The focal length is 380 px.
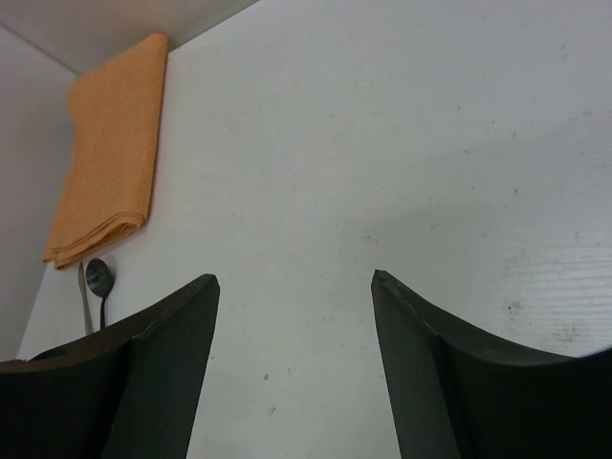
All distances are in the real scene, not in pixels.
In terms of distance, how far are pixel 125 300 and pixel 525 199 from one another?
0.452 metres

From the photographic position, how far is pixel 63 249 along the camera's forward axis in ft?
1.866

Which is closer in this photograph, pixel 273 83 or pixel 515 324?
pixel 515 324

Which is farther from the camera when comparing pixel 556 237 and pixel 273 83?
pixel 273 83

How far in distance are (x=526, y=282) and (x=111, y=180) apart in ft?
1.805

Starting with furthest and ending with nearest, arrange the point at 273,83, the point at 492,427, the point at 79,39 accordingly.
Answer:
the point at 79,39, the point at 273,83, the point at 492,427

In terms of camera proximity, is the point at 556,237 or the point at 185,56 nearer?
the point at 556,237

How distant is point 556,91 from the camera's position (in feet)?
0.851

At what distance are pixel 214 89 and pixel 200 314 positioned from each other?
18.20 inches

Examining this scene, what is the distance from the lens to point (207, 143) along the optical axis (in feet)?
1.588

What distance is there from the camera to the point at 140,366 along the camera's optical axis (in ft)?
0.267

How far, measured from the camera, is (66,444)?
0.201 ft

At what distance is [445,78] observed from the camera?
31.4 centimetres

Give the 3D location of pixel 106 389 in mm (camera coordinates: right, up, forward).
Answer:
(-37, -29, 68)

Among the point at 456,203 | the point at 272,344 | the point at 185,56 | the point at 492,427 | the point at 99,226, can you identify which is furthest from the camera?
the point at 185,56

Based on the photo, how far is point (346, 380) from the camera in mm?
278

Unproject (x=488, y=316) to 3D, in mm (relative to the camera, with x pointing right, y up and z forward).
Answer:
(115, -54, 239)

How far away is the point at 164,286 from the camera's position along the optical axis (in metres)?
0.440

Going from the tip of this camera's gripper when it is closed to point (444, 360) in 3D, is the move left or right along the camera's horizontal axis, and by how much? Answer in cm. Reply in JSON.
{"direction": "right", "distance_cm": 3.1}

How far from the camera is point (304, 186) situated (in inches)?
14.32

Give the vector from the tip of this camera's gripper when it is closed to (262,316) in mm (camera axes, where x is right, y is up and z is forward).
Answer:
(-36, -57, 193)

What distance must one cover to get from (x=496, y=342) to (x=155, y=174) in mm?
534

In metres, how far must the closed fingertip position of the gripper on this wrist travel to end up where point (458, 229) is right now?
0.165

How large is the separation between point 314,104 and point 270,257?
0.166 metres

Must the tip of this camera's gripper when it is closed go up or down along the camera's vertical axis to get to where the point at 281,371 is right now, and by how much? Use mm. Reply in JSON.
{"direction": "down", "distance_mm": 96}

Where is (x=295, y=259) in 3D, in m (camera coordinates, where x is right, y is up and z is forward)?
(-0.012, -0.025, 0.342)

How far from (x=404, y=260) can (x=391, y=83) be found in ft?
0.555
